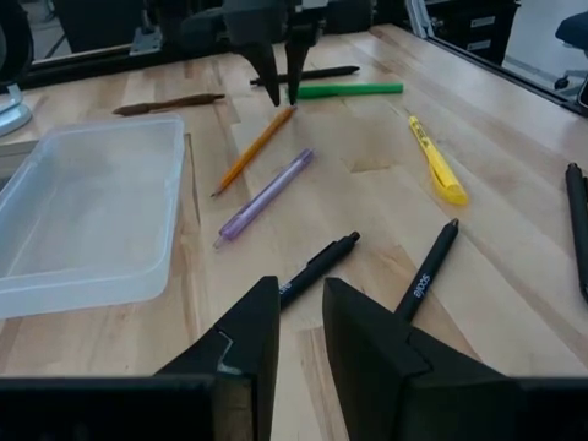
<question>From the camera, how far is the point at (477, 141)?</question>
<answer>Its depth is about 15.0 inches.</answer>
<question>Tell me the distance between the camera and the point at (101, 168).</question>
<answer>Depth: 15.5 inches.</answer>
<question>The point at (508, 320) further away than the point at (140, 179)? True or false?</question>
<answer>false</answer>
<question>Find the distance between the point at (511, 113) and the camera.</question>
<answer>Somewhere near 16.7 inches.</answer>
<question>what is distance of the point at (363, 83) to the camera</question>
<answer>Approximately 19.5 inches.</answer>
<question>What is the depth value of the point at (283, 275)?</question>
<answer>About 10.5 inches.</answer>
